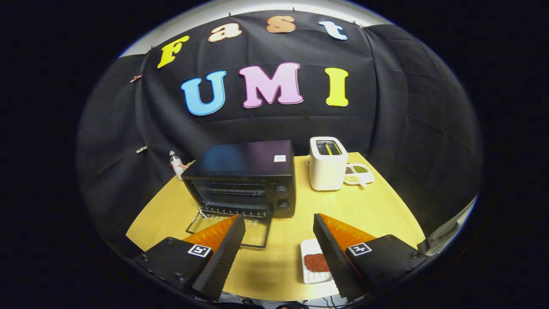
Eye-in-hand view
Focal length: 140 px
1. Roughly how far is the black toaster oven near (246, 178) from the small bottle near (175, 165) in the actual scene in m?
Roughly 0.52 m
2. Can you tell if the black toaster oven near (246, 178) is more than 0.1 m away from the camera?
Yep
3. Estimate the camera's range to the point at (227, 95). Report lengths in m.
Roughly 0.72 m
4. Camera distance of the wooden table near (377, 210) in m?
Roughly 0.35 m
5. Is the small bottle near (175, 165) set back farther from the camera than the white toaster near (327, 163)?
Yep
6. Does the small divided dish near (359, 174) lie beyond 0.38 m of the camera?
Yep
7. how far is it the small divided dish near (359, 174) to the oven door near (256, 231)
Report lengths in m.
Roughly 0.47 m
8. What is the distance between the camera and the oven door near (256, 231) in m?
Roughly 0.36 m
